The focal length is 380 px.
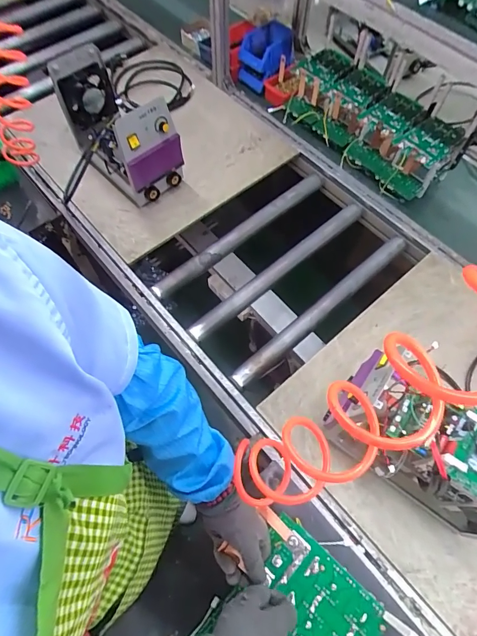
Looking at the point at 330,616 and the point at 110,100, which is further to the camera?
the point at 110,100

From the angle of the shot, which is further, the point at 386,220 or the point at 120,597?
the point at 386,220

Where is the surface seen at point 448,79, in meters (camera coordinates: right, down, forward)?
(0.464, -0.526, 0.833)

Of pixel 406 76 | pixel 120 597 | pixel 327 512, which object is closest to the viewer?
pixel 120 597

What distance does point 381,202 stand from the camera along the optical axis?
3.297 ft

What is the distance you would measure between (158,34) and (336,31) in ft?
2.049

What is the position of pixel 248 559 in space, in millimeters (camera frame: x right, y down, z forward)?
(13, 322, 502)

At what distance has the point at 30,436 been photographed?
0.769 ft

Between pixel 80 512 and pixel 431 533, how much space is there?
0.651 meters

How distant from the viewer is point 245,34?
1148mm

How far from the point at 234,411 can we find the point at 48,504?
1.767 feet

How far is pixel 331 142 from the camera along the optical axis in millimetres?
1075

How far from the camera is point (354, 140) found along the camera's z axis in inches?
39.91

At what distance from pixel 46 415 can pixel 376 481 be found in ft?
2.150

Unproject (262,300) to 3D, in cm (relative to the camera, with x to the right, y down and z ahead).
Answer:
(7.2, -5.1, 112.4)

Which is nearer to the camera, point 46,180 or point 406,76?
point 46,180

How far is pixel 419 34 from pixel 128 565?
3.196 ft

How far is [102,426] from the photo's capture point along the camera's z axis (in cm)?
28.7

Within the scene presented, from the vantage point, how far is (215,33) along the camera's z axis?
1.267m

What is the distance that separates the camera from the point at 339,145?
3.466 feet

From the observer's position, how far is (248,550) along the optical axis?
50.0 cm

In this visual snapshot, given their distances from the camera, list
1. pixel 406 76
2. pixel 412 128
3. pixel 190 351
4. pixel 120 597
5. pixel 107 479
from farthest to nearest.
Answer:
pixel 406 76
pixel 412 128
pixel 190 351
pixel 120 597
pixel 107 479

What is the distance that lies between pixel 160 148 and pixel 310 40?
0.879 m
